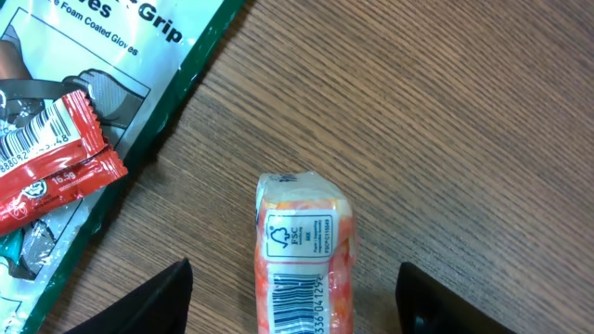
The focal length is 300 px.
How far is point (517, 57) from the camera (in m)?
0.132
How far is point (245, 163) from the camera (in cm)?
12.8
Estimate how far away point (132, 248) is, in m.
0.129
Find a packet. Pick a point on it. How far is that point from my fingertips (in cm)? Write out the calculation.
Where the fingertips would meet: at (293, 276), depth ~ 9.5 cm
Packet: at (306, 233), depth ~ 7.4 cm
Ahead = object depth - fingertip depth = 7.4 - 9.5 = -2.1 cm
Right of the fingertips ~ 0.3 cm
Down from the fingertips ~ -1.8 cm
Total distance = sqrt(ahead**2 + right**2 + down**2) = sqrt((-2.1)**2 + 0.3**2 + (-1.8)**2) = 2.8 cm
